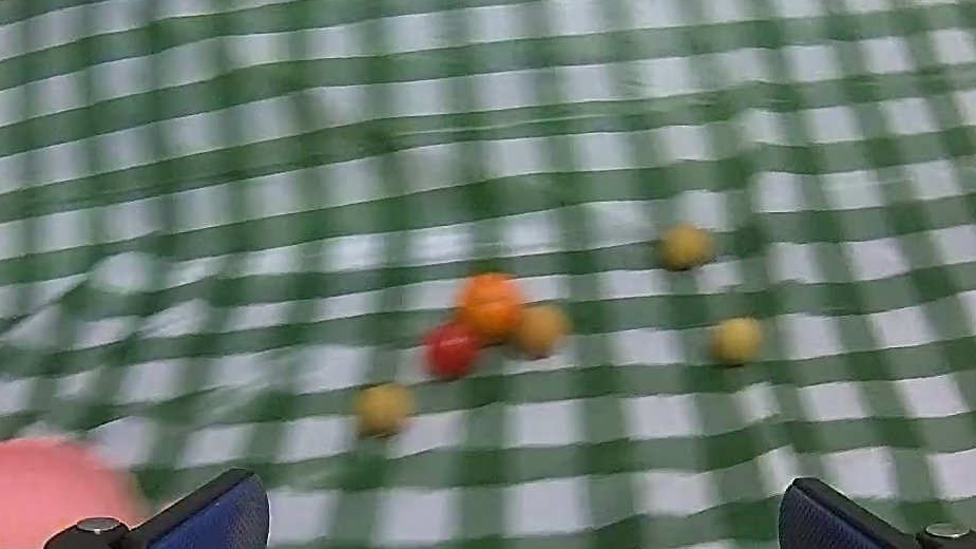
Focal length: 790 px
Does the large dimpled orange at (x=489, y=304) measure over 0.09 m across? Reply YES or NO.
NO

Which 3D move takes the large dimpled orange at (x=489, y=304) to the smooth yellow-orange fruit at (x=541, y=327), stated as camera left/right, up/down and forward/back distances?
0.030 m right / 0.013 m down / 0.005 m back

